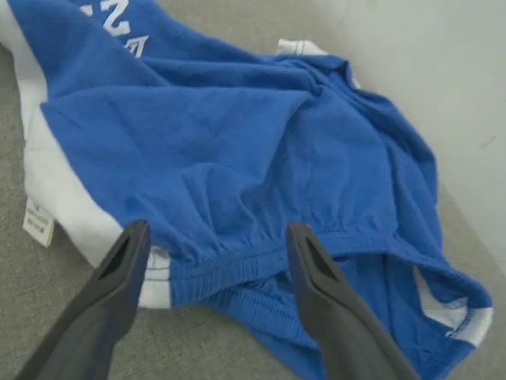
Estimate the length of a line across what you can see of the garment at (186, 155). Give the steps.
True size ≈ 30.2 cm
Opposite edges: (15, 74), (490, 300)
Apparent size = √((490 - 15)² + (300 - 74)²) = 526 px
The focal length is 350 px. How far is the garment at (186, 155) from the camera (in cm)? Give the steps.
Depth = focal length · true size / apparent size = 350 · 30.2 / 526 = 20.1 cm
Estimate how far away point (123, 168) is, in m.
0.175
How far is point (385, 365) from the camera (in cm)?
6.1
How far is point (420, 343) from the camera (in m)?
0.194
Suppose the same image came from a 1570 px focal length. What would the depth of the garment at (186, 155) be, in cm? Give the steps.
Depth = focal length · true size / apparent size = 1570 · 30.2 / 526 = 90.1 cm
